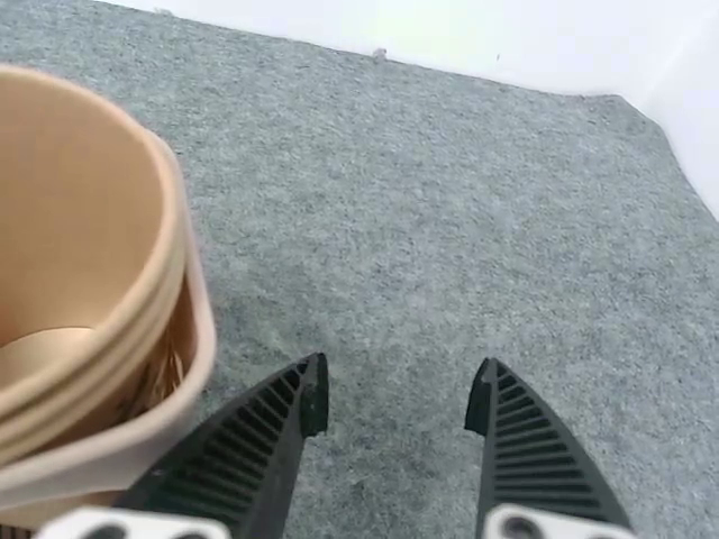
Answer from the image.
Query: Give me the depth of pixel (427, 331). No need to be exact.
Result: 25 centimetres
Query: Pixel (527, 199) — depth? No need to be exact.
Result: 33 centimetres
Query: How far away does pixel (306, 220) sit from the point where this was shot? No need to be exact.
Result: 27 centimetres
Query: Depth estimate for pixel (280, 322), please. No need to be exact.
Result: 23 centimetres
Query: what is distance between pixel (280, 322) and pixel (427, 331)
No need to be exact.
Result: 7 centimetres
Query: Given 100 centimetres, is pixel (683, 74) nearer the camera than that? True or false?
Result: True
Query: does pixel (153, 71) sit further than 20 centimetres away from the lens
True or false?
Result: True
Query: Quick one: depth of pixel (684, 518)? No need to be exact.
Result: 22 centimetres
